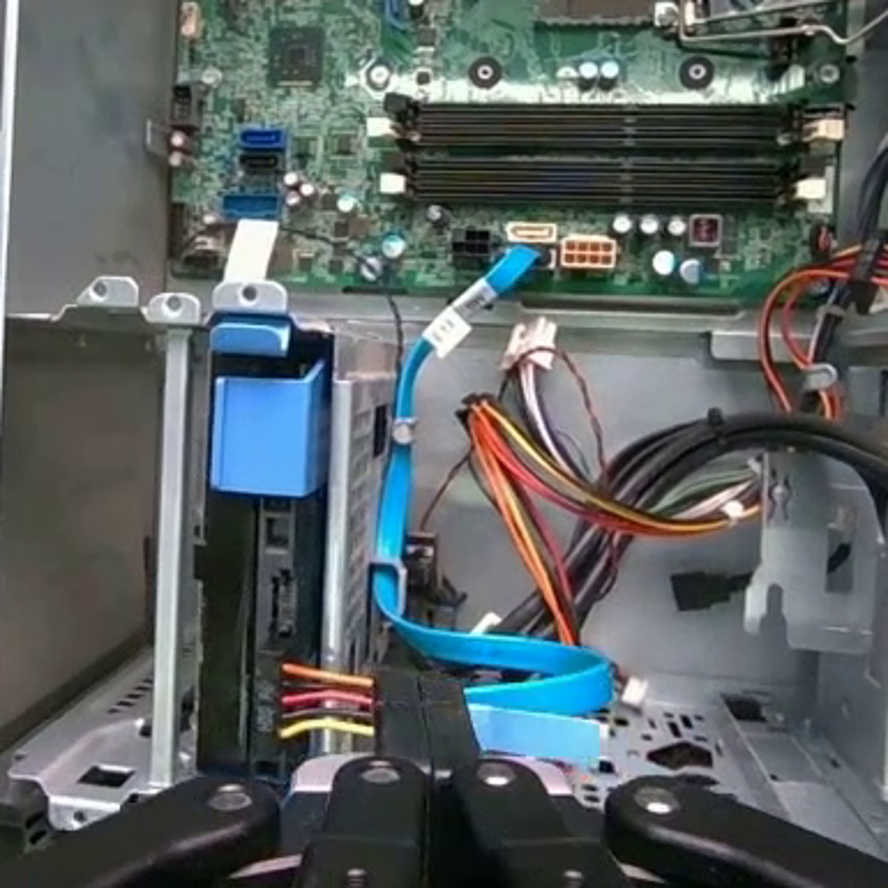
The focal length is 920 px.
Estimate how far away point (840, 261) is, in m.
0.29
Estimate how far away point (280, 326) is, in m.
0.21
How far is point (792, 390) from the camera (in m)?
0.32
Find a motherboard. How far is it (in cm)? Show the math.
Position in the image: (485, 26)
Edge pixels: (181, 33), (850, 52)
Apparent size = √((850 - 181)² + (52 - 33)²) = 669 px
Physical size ≈ 24.3 cm
Depth = focal length × physical size / apparent size = 920 × 24.3 / 669 = 33.4 cm
